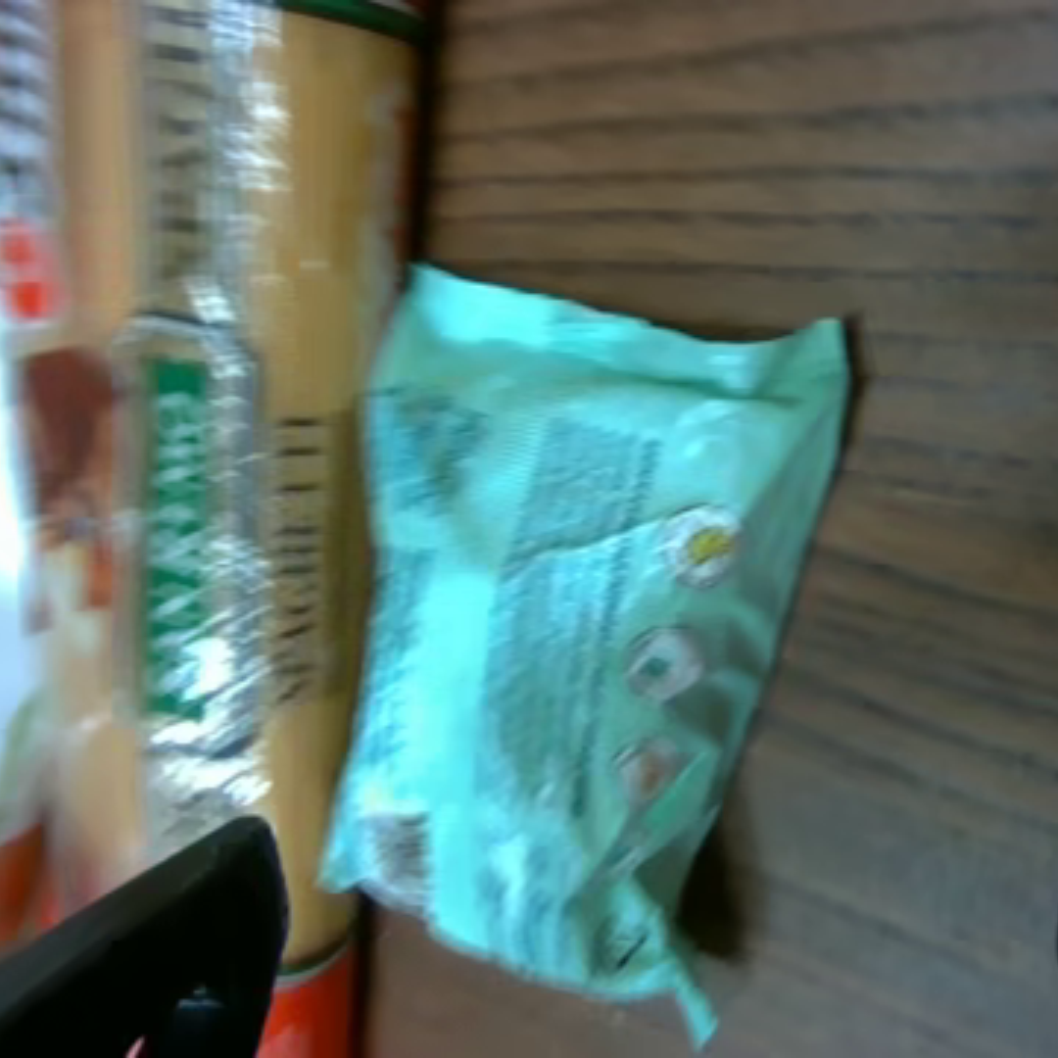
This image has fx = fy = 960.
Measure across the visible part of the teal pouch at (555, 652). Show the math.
Actual span ≈ 11.1 cm
Endpoints: (489, 960), (628, 316)
Apparent span = √((628 − 489)² + (960 − 316)²) = 659 px
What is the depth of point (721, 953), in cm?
18.0
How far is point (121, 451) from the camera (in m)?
0.16
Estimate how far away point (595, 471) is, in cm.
14.1
